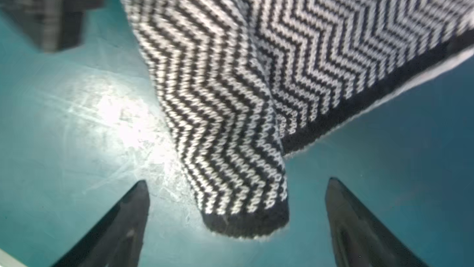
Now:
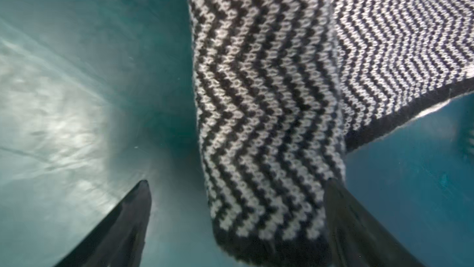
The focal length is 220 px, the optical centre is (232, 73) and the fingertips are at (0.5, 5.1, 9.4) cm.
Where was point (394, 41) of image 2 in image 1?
[354, 18]
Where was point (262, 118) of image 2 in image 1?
[207, 126]
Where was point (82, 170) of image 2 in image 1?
[126, 179]
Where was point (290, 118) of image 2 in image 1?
[230, 121]
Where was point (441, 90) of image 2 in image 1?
[436, 49]
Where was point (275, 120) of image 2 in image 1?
[218, 125]
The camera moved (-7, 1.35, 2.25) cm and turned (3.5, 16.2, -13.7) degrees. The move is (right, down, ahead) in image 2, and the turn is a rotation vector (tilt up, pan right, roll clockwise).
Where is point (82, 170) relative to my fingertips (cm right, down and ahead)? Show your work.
In image 1: (126, 179)
Lens distortion: small
Without the rotation = (126, 179) rotated by (-3.5, -16.2, 13.7) degrees = (-4, 179)
Disparity in x = -4 - 82 = -86 px
Pixels from centre = -4 - 232 = -236 px
Depth = (focal length * move right - pixels from centre * move ahead) / disparity = (220 * (-7) - (-236) * 2.25) / (-86) = (-1540 - (-531)) / (-86) = -1009 / (-86) = 11.7 cm
Right of the camera: about -8.0 cm
Down from the camera: about 4.8 cm
From the fingertips = (right, down, depth) - fingertips = (-8.0, 4.8, 11.7) - (0.5, 5.1, 9.4) = (-8.5, -0.3, 2.3) cm
Between the fingers? no
